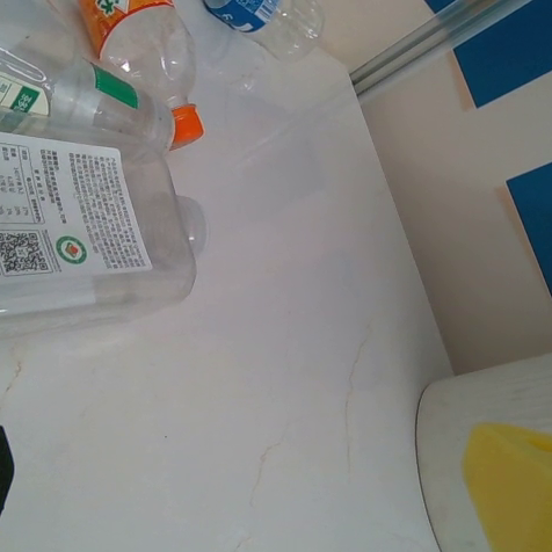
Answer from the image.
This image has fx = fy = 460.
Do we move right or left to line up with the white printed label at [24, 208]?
left

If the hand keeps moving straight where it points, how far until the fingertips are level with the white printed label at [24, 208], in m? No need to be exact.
~0.09 m

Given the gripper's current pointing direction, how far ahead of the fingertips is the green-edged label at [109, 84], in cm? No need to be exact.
~18 cm

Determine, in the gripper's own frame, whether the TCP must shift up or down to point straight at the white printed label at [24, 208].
up

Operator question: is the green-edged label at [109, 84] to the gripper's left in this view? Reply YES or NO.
YES

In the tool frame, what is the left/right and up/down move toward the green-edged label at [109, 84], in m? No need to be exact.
0.06 m to the left and 0.06 m up

